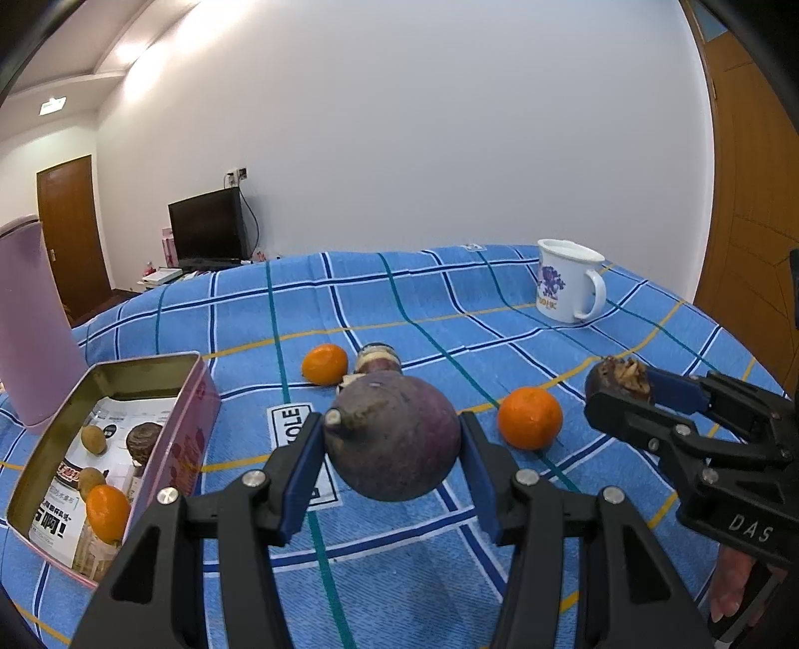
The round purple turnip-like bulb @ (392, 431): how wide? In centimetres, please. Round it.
roughly 5 cm
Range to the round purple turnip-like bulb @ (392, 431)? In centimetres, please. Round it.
roughly 9 cm
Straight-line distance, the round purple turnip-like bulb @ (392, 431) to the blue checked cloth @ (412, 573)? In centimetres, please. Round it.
roughly 9 cm
